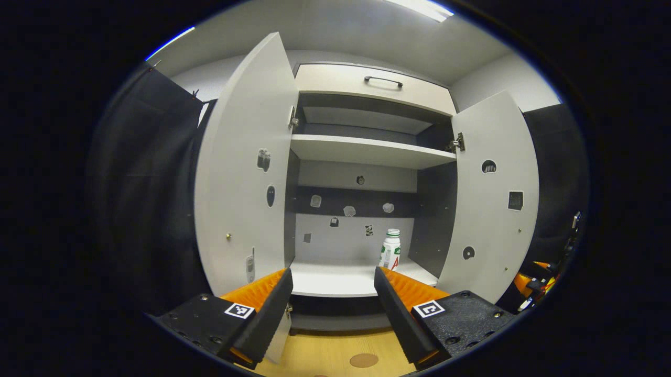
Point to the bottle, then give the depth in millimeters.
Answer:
(390,250), 411 millimeters

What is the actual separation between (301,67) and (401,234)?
79.2 centimetres

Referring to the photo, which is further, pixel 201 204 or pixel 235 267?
pixel 235 267

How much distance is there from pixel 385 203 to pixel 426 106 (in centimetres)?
44.1

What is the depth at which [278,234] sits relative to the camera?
314mm

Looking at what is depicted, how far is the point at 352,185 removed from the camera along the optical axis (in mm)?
649

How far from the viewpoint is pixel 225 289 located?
116mm

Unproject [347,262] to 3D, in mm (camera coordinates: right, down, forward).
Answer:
(50, 325, 610)

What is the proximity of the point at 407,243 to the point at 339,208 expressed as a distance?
1.141ft

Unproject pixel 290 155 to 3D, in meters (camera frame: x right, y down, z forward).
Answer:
(-0.122, -0.110, 0.443)

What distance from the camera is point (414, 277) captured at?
1.491ft

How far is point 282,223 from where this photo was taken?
1.126 ft

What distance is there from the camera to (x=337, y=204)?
2.109ft

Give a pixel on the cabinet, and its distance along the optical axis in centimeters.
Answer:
(367, 152), 44.6 centimeters

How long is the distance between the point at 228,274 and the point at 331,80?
51.2 cm

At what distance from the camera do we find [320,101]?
422 millimetres

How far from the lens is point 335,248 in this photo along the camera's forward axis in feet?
2.095

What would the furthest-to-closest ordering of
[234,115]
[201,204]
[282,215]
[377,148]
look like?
1. [377,148]
2. [282,215]
3. [234,115]
4. [201,204]

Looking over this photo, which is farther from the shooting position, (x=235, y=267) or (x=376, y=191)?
(x=376, y=191)
